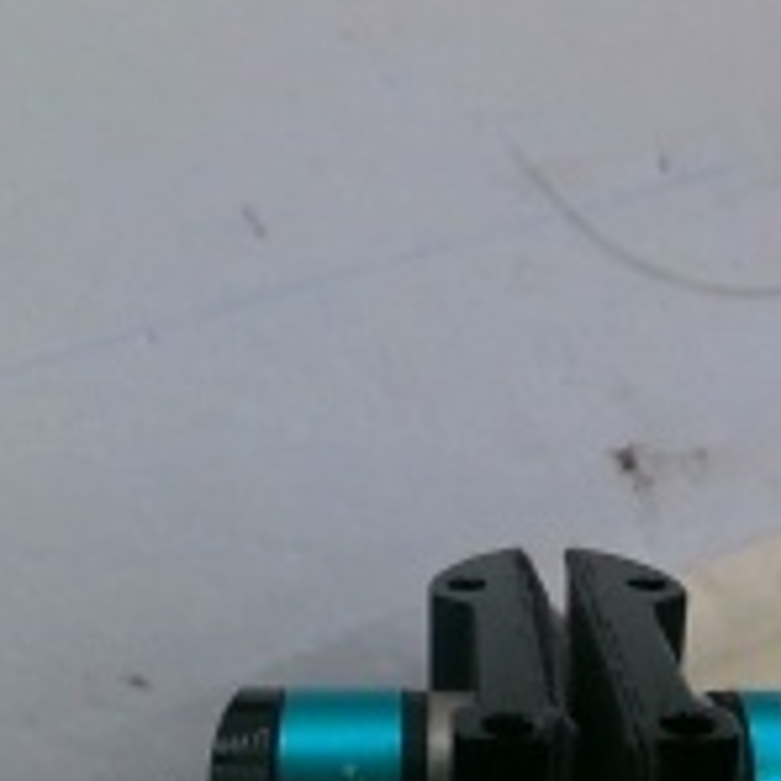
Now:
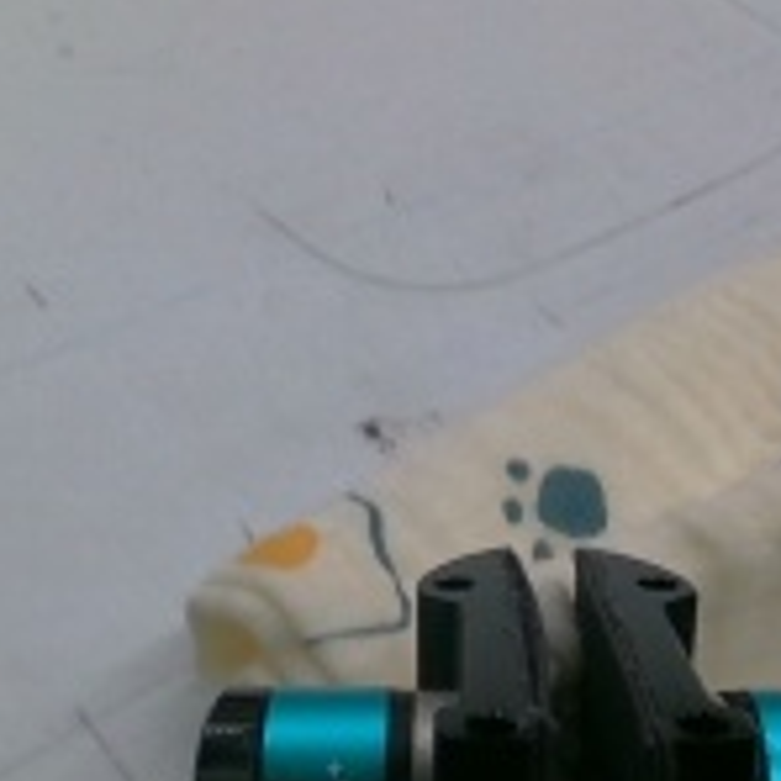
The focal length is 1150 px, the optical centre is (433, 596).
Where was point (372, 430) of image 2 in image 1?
[627, 460]
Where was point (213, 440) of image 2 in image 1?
[445, 443]
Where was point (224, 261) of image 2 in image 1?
[472, 213]
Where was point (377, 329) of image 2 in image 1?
[640, 331]
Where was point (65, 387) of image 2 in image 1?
[279, 346]
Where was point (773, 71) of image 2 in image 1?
out of view
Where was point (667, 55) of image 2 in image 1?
out of view
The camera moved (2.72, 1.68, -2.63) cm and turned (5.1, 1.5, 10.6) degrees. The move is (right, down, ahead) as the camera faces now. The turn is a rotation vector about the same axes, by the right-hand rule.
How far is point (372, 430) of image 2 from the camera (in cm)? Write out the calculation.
Same point in image 1: (627, 460)
Lens distortion: small
Corrected for the turn = (627, 460) rotated by (-5.1, -1.5, -10.6) degrees = (576, 533)
Disparity in x = 576 - 372 = 204 px
Pixels from centre = 576 - 433 = 143 px
Depth = (focal length * move right - pixels from centre * move ahead) / disparity = (1150 * 2.72 - 143 * (-2.63)) / 204 = (3128 - (-376.09)) / 204 = 3504.09 / 204 = 17.2 cm
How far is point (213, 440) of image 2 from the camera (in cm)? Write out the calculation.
Same point in image 1: (445, 443)
Lens distortion: small
Corrected for the turn = (445, 443) rotated by (-5.1, -1.5, -10.6) degrees = (396, 549)
Disparity in x = 396 - 213 = 183 px
Pixels from centre = 396 - 433 = -37 px
Depth = (focal length * move right - pixels from centre * move ahead) / disparity = (1150 * 2.72 - (-37) * (-2.63)) / 183 = (3128 - 97.31) / 183 = 3030.69 / 183 = 16.6 cm
